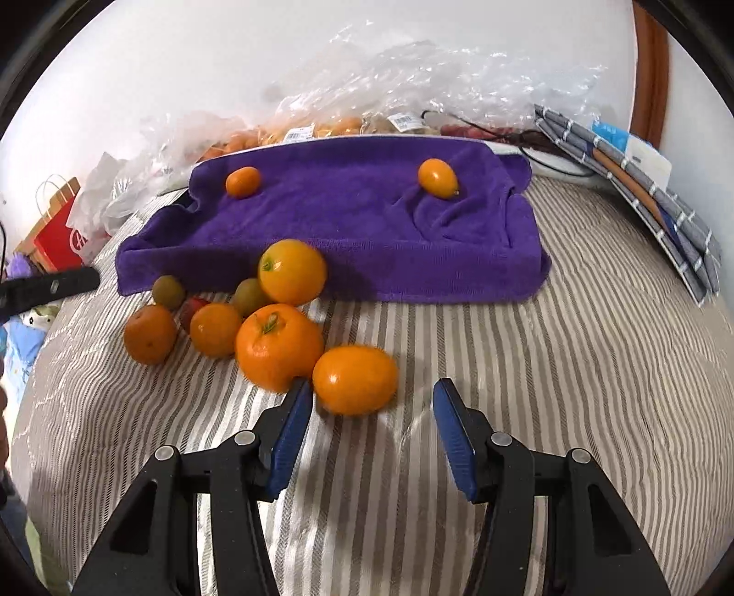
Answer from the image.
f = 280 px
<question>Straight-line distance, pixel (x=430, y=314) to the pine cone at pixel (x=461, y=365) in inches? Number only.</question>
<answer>Not in frame.</answer>
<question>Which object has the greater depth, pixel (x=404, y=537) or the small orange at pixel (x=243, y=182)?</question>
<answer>small orange at pixel (x=243, y=182)</answer>
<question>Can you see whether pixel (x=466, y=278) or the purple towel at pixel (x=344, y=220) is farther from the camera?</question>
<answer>purple towel at pixel (x=344, y=220)</answer>
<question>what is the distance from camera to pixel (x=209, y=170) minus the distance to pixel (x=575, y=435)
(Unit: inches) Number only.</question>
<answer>7</answer>
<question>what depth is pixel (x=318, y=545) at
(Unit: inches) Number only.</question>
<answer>3</answer>
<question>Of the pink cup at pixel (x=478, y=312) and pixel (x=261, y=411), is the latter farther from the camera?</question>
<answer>No pink cup visible.</answer>
